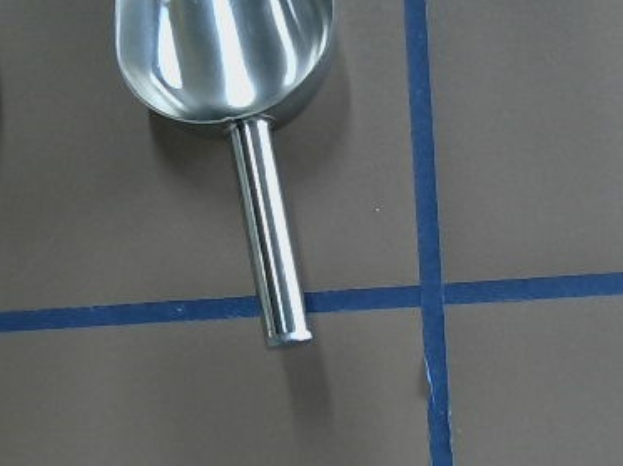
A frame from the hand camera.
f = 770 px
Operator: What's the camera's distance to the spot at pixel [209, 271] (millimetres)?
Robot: 366 millimetres
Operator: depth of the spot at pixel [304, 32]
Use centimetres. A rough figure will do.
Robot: 34 centimetres
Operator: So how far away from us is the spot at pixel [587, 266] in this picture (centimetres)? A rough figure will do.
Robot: 34 centimetres
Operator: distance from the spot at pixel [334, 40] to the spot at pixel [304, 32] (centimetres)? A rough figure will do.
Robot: 3 centimetres
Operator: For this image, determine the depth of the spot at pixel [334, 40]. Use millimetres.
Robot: 369 millimetres
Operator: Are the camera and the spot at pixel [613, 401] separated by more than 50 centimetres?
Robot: no
